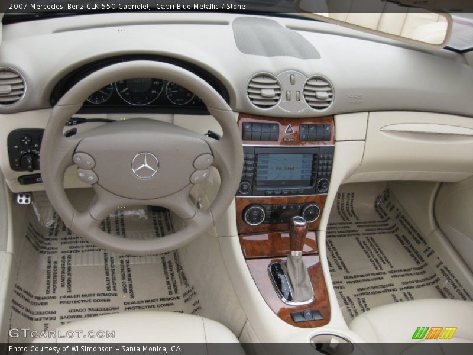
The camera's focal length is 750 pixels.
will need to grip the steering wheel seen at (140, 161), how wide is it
0.39 m.
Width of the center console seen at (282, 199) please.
0.20 m.
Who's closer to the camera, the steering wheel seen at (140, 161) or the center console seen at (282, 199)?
The steering wheel.
